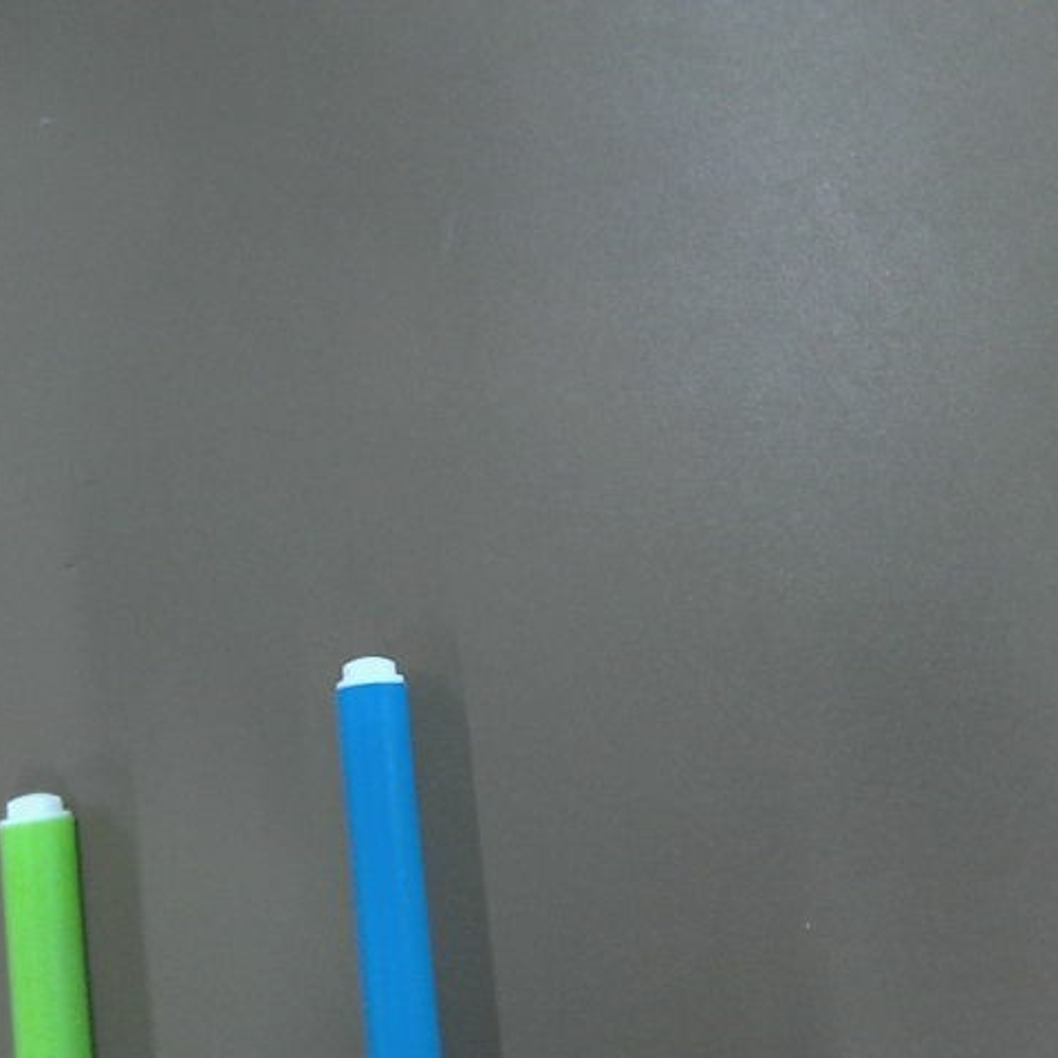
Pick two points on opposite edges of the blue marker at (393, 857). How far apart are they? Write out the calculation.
Physical span ≈ 1.4 cm
Endpoints: (354, 861), (420, 855)
Apparent span = sqrt((420 - 354)^2 + (861 - 855)^2) = 66 px
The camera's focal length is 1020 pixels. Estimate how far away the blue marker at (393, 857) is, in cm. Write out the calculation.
Distance = focal length * physical span / apparent span = 1020 * 1.4 / 66 = 21.6 cm
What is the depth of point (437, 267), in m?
0.261
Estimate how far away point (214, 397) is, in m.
0.261
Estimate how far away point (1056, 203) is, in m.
0.243
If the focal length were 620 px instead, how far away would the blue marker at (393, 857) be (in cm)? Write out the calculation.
Distance = focal length * physical span / apparent span = 620 * 1.4 / 66 = 13.2 cm
